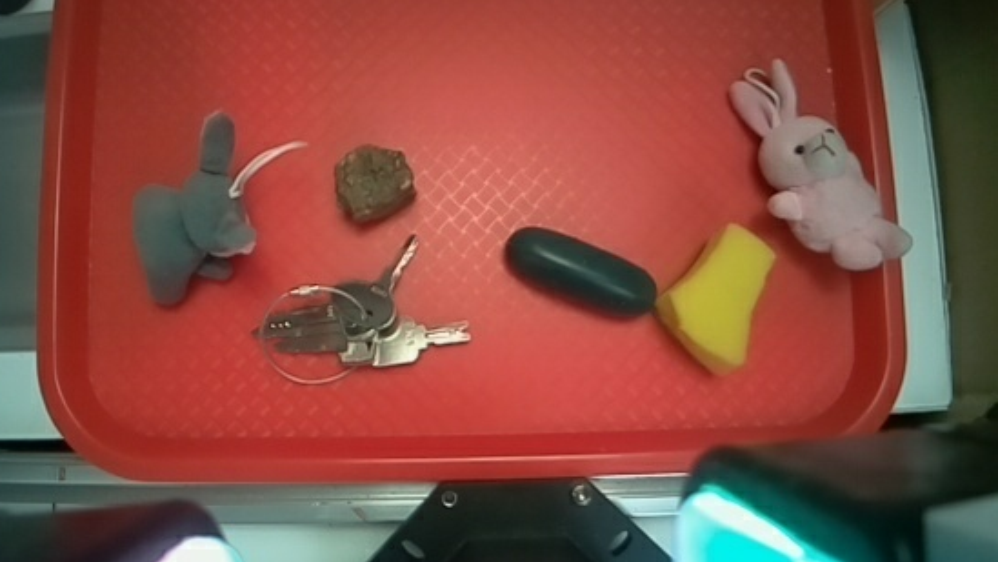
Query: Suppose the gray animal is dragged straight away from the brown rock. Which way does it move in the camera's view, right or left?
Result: left
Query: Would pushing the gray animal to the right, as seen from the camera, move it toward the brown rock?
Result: yes
